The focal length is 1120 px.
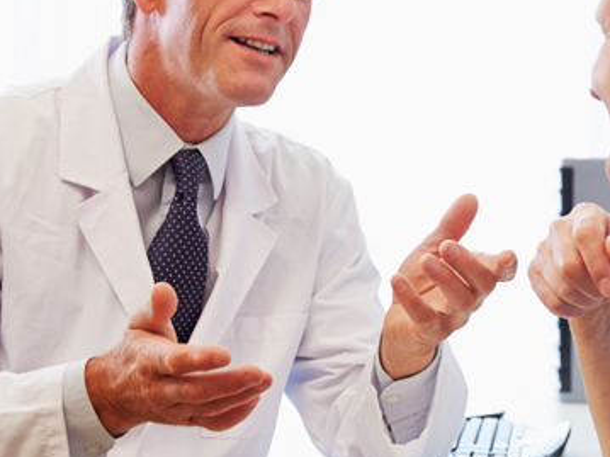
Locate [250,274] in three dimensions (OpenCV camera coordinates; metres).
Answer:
(-0.07, 0.06, 1.45)

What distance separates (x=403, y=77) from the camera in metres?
2.68

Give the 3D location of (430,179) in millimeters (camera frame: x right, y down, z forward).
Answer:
(303, -119, 2682)

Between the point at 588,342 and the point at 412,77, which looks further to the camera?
the point at 412,77

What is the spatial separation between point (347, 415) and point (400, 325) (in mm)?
138

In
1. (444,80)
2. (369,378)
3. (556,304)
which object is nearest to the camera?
(556,304)

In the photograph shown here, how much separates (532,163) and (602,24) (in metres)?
1.73

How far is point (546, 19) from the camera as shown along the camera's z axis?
2.60 metres

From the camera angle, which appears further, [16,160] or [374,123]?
[374,123]

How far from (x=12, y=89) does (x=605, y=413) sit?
0.87m

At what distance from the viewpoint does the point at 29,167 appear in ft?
4.67

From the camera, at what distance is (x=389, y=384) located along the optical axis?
1.36m

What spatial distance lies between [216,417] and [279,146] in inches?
22.6

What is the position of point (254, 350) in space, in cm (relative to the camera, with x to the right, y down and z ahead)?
(-6, 16, 144)

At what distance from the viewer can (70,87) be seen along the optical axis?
1.50 meters

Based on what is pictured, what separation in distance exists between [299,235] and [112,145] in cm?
27

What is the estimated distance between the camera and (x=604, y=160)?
206 cm

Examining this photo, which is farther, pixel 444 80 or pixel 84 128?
pixel 444 80

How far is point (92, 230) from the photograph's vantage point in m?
1.40

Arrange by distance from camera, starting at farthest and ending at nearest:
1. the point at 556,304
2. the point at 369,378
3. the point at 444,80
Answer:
the point at 444,80 → the point at 369,378 → the point at 556,304

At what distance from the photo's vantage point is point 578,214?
43.5 inches

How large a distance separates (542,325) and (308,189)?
1.26m

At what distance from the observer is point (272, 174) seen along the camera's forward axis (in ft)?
5.13
